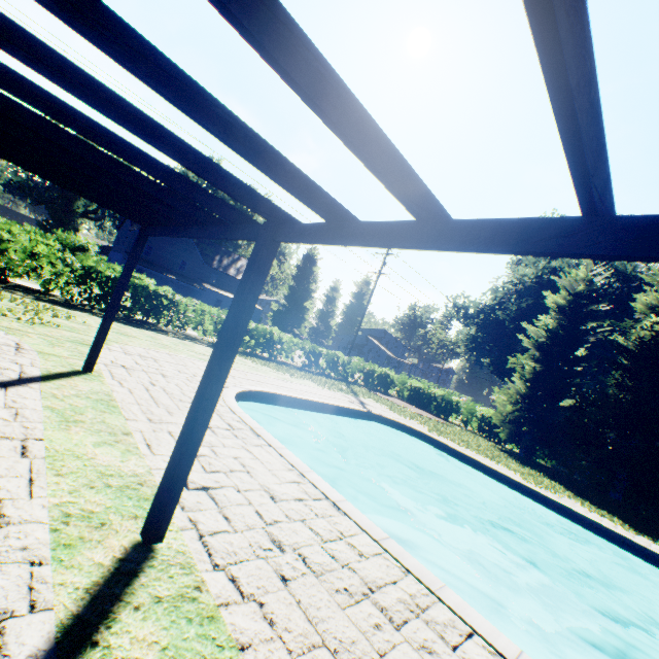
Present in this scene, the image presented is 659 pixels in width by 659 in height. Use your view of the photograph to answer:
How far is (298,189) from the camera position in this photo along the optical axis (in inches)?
87.1

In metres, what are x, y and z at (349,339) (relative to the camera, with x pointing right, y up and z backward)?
(4.30, -2.09, -70.56)

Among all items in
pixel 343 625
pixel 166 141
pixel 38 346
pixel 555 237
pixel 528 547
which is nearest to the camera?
pixel 555 237

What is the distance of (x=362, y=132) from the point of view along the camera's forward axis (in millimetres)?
1456

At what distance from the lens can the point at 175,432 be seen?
5.21 m

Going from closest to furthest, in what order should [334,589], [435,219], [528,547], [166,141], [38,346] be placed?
[435,219]
[166,141]
[334,589]
[38,346]
[528,547]

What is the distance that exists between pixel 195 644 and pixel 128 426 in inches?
134

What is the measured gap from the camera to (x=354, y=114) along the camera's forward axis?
1406 millimetres

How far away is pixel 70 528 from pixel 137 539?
20.5 inches

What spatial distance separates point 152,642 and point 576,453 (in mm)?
23274

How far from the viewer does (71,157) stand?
3.81m

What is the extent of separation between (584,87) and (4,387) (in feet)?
21.5

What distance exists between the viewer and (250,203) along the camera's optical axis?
285cm

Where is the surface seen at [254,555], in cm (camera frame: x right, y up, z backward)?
(-73, -220, -321)

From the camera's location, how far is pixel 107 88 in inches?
81.7

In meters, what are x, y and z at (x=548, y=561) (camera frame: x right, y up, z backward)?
(7.07, -7.50, -10.65)

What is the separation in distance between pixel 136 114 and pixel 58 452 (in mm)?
3576

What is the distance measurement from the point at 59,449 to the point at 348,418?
11.1 metres

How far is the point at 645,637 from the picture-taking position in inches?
350

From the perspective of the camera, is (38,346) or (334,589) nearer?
(334,589)

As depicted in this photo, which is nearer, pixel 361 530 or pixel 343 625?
pixel 343 625

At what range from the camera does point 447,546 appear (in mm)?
11133
